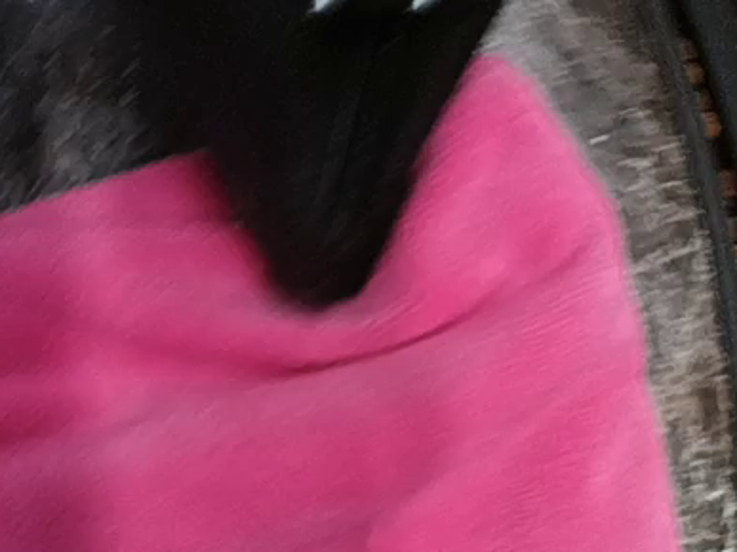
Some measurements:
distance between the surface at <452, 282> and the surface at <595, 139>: 2.3 inches
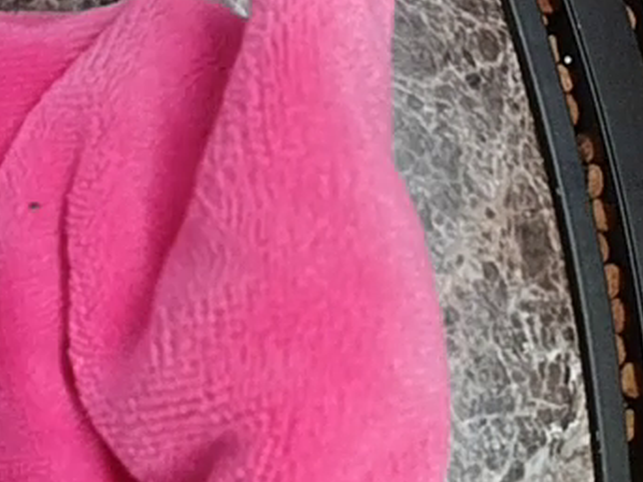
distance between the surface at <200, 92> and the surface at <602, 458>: 4.6 inches
